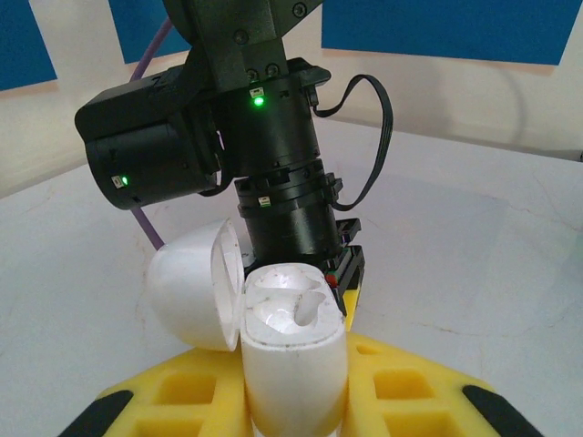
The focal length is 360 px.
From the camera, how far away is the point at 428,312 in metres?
0.312

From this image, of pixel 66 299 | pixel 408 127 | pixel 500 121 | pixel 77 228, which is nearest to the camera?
pixel 66 299

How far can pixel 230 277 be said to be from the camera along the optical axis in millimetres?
74

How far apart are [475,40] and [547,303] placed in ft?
1.562

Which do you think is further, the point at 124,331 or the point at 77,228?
the point at 77,228

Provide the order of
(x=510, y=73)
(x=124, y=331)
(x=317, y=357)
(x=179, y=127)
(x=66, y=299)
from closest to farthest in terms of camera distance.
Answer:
(x=317, y=357) < (x=179, y=127) < (x=124, y=331) < (x=66, y=299) < (x=510, y=73)

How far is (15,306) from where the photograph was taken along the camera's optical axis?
330 millimetres

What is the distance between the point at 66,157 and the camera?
592mm

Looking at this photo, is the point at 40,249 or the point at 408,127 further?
the point at 408,127

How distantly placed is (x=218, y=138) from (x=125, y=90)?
5.6 cm

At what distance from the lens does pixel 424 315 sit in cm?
30.9

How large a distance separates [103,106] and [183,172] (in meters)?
0.053

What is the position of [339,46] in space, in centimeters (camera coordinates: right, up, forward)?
(9.5, 34.5, 71.8)

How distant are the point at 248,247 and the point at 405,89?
1.606ft

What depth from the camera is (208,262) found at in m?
0.063

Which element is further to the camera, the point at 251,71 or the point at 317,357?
the point at 251,71

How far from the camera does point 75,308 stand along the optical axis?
0.326 meters

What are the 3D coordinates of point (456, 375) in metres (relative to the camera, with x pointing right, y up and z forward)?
(0.030, -0.029, 0.065)

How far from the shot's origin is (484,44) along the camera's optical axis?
1.947ft

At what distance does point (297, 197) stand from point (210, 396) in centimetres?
14.5

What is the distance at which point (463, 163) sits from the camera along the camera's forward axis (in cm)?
55.8

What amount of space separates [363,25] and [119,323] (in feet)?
2.145

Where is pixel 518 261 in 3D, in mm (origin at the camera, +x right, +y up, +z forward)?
(233, -45, 364)
